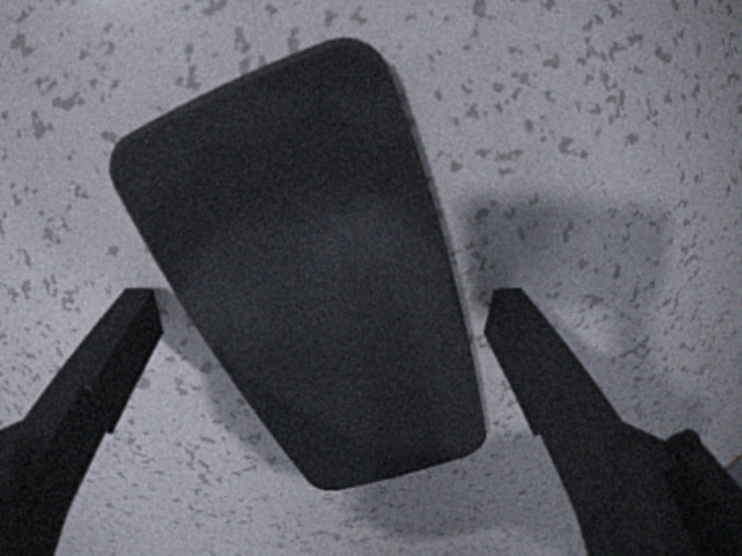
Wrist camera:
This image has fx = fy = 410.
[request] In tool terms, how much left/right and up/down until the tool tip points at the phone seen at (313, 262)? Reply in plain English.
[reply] That's 0.1 inches to the left and 0.7 inches up.
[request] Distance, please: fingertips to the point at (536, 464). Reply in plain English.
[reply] 5.4 inches from the fingertips.
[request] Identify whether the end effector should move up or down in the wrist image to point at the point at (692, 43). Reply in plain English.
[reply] Nudge it up.
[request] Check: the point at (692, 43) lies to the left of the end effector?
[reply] no
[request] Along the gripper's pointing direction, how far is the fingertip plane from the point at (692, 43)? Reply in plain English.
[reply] The point at (692, 43) is 0.2 inches ahead.
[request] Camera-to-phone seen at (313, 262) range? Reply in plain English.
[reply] 3.9 inches.
